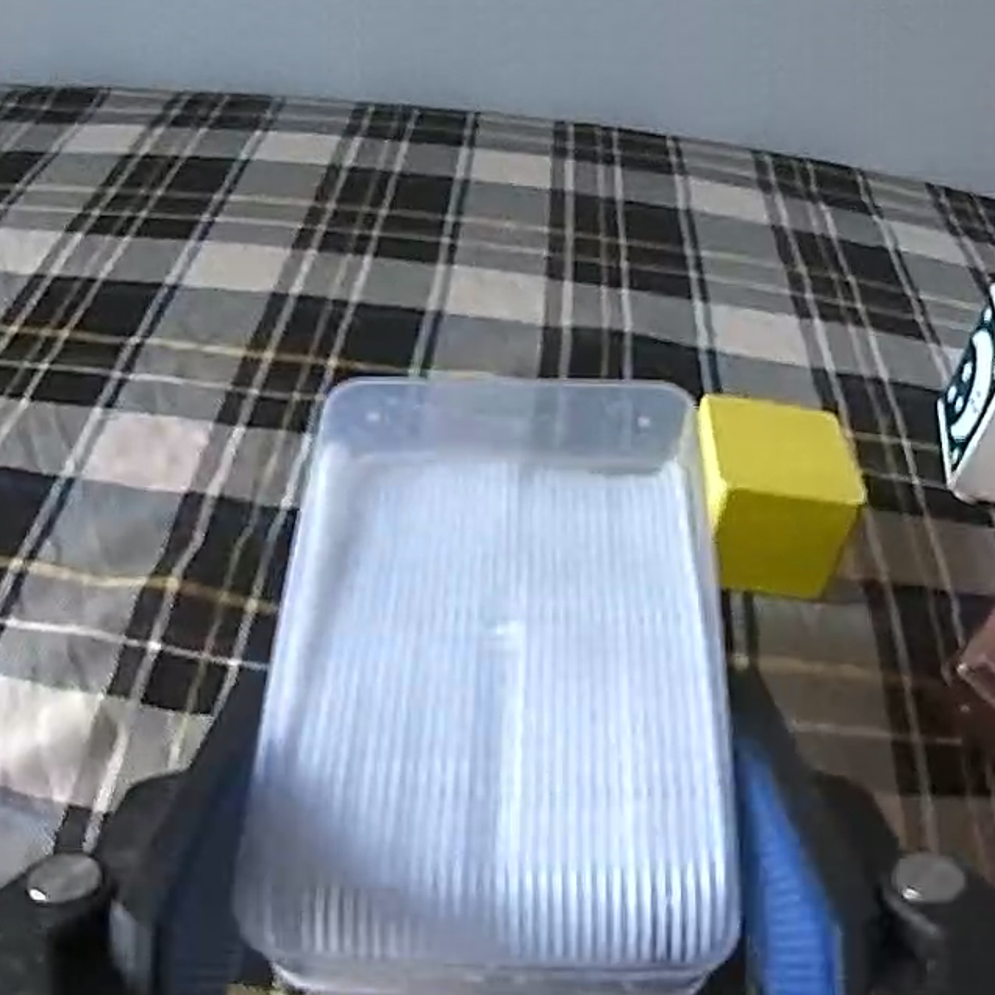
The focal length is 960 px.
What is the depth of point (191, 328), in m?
0.221
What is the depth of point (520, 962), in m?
0.084
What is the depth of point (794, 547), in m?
0.168
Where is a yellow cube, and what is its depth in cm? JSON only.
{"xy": [783, 513], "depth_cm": 16.4}
